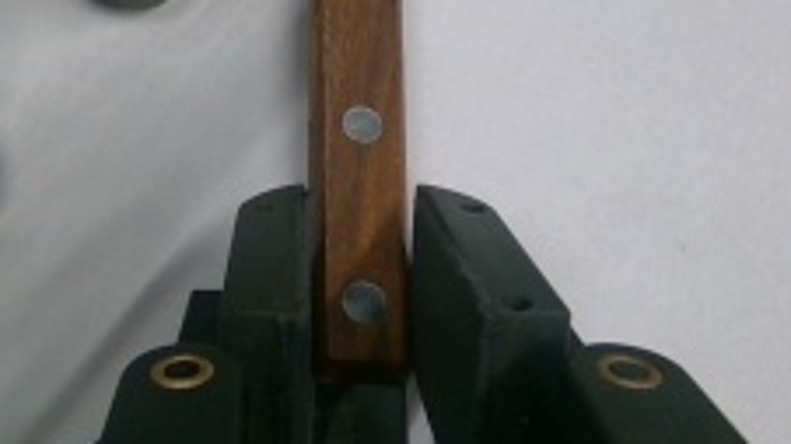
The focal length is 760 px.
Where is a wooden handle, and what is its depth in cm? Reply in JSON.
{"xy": [358, 208], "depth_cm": 9.3}
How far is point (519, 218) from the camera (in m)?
0.121
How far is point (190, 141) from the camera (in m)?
0.123
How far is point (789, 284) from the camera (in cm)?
11.9
